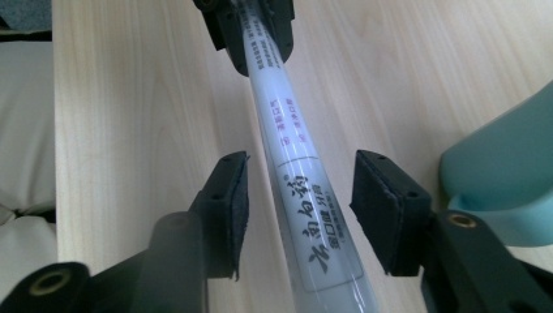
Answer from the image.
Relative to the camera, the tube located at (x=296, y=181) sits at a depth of 9.9 centimeters.
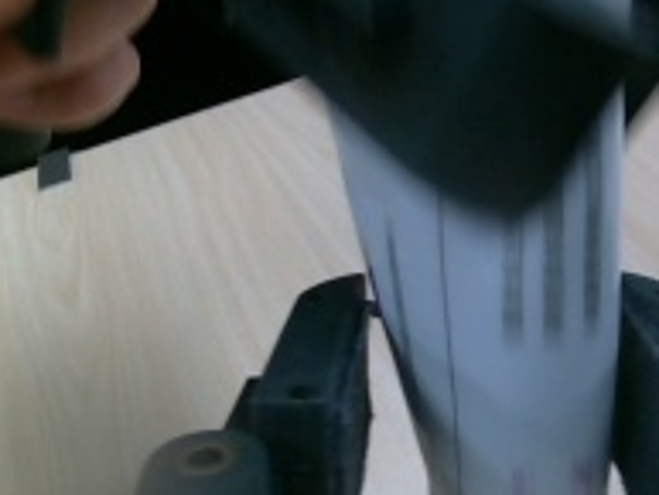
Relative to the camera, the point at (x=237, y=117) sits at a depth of 52.8 centimeters.
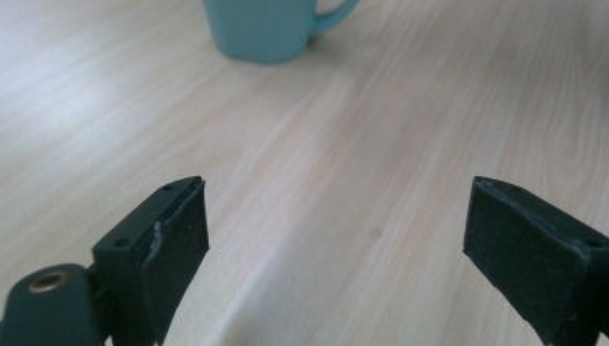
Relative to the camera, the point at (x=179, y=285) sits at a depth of 7.4 centimeters.
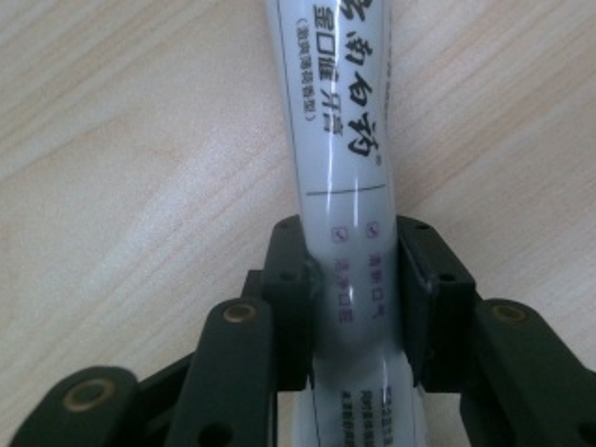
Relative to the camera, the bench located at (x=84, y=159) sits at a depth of 11.2 centimeters.
